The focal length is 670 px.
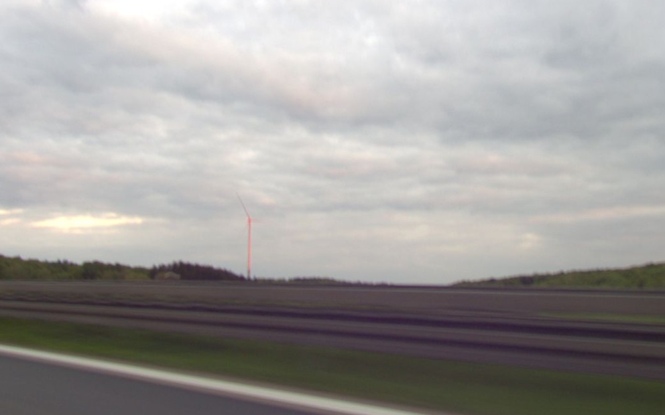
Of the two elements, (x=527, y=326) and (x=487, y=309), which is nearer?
(x=487, y=309)

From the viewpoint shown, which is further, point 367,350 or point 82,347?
point 82,347

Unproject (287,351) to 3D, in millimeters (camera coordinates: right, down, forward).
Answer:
(-643, 2065, 9791)

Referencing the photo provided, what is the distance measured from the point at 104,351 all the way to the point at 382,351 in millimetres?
5974

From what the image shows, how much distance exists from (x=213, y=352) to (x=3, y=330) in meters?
7.30

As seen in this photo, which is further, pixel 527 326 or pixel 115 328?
pixel 115 328

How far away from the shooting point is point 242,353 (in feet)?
32.9

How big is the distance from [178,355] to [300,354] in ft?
7.11

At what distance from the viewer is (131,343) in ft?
40.0

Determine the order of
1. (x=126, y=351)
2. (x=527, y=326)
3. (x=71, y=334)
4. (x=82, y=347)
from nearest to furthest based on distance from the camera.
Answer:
1. (x=527, y=326)
2. (x=126, y=351)
3. (x=82, y=347)
4. (x=71, y=334)

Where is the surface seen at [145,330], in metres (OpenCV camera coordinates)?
(-3.01, 1.93, 10.89)

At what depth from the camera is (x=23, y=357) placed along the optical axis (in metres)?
11.6

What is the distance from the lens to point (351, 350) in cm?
784

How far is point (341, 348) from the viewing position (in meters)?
7.89

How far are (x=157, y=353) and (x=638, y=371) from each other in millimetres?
7575

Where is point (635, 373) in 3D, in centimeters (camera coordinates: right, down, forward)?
(263, 139, 557)

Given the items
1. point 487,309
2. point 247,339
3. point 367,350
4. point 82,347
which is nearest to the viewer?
point 487,309

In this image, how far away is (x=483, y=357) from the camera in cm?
655

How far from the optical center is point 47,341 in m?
13.1

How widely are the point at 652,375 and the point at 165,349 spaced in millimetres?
7853

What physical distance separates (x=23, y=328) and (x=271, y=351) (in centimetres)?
737

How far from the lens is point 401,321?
997cm

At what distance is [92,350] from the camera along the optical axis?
11382 mm
